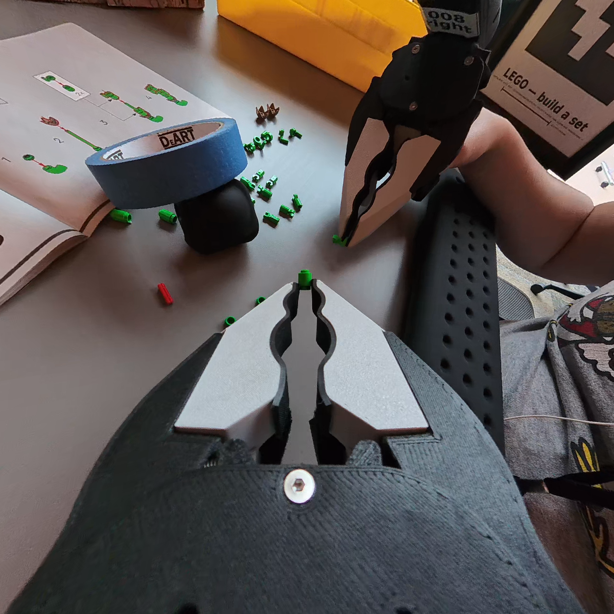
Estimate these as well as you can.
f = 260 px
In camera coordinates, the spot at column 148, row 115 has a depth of 0.236 m.
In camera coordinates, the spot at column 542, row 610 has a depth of 0.037 m.
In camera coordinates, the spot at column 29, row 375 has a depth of 0.135 m.
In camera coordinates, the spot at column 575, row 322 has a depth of 0.243 m.
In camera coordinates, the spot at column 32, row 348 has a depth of 0.140 m.
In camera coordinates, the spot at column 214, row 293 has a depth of 0.186 m.
